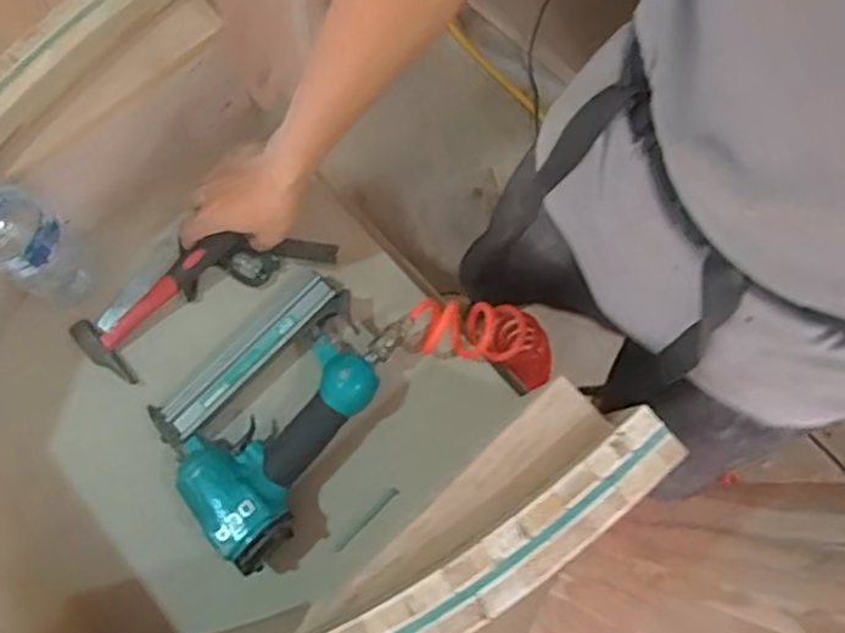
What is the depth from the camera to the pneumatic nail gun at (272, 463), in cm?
63.3
